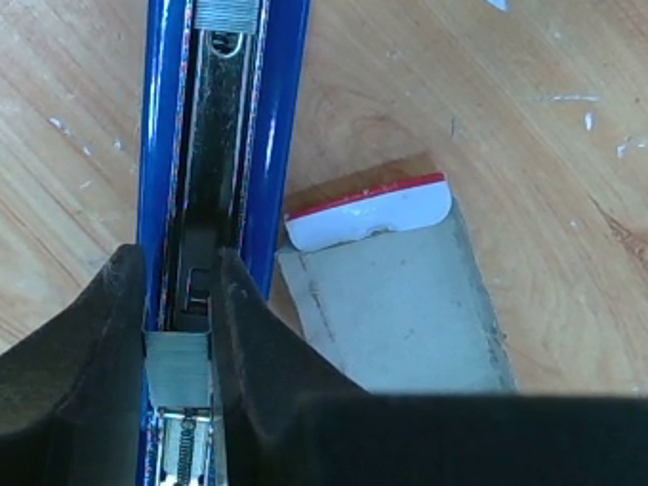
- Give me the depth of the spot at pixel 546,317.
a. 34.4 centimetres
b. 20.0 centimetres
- b. 20.0 centimetres
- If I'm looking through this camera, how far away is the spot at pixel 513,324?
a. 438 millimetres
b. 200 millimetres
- b. 200 millimetres
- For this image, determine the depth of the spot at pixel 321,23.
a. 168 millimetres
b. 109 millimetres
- a. 168 millimetres
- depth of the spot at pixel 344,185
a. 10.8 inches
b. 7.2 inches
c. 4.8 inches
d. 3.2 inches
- b. 7.2 inches
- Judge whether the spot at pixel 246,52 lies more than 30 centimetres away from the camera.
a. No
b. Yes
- a. No
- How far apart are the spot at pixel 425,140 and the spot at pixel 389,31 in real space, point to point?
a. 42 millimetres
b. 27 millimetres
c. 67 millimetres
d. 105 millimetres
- b. 27 millimetres
